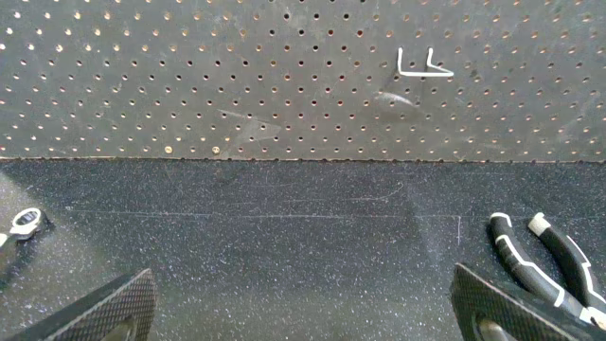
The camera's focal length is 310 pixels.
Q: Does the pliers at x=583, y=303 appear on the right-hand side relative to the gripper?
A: Yes
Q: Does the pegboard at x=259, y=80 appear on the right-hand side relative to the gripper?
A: No
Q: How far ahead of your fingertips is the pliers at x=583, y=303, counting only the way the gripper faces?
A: 86 millimeters
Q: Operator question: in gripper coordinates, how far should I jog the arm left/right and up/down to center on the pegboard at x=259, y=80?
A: Left: 50 millimeters, up: 21 millimeters
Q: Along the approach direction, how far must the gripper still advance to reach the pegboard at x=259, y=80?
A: 227 millimeters
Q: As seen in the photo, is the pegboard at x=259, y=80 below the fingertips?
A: No
